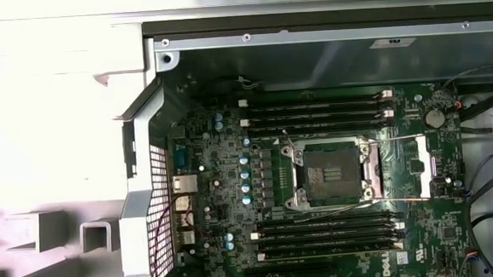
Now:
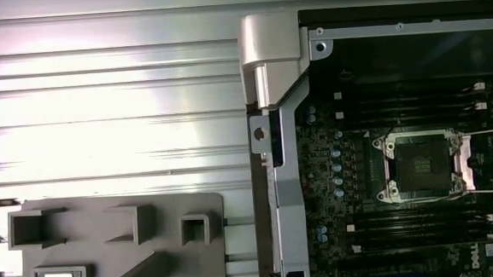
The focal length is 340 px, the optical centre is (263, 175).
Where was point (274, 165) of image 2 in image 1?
[128, 176]
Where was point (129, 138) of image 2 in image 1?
[43, 145]
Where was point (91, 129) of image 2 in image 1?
[5, 136]
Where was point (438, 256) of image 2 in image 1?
[349, 264]
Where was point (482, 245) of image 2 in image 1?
[393, 253]
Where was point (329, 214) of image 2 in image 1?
[237, 221]
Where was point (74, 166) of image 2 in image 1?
out of view
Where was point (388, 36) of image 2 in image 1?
[236, 47]
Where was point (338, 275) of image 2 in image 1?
out of view
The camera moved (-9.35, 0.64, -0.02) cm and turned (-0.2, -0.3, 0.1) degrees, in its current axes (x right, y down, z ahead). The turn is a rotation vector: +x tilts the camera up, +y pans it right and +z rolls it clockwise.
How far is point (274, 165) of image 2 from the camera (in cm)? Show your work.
Same point in image 1: (128, 176)
Lens distortion: small
Without the rotation = (128, 176) rotated by (0.2, 0.3, -0.1) degrees = (130, 175)
Parallax in x = 130 - 274 = -144 px
Pixels from centre = 130 - 263 = -133 px
Depth = (focal length * move right - pixels from centre * move ahead) / parallax = (340 * (-9.35) - (-133) * (-0.02)) / (-144) = (-3179 - 2.66) / (-144) = -3181.66 / (-144) = 22.1 cm
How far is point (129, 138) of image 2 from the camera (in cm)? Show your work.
Same point in image 1: (43, 145)
Lens distortion: small
Without the rotation = (43, 145) rotated by (0.2, 0.3, -0.1) degrees = (45, 144)
Parallax in x = 45 - 129 = -84 px
Pixels from centre = 45 - 263 = -218 px
Depth = (focal length * move right - pixels from centre * move ahead) / parallax = (340 * (-9.35) - (-218) * (-0.02)) / (-84) = (-3179 - 4.36) / (-84) = -3183.36 / (-84) = 37.9 cm
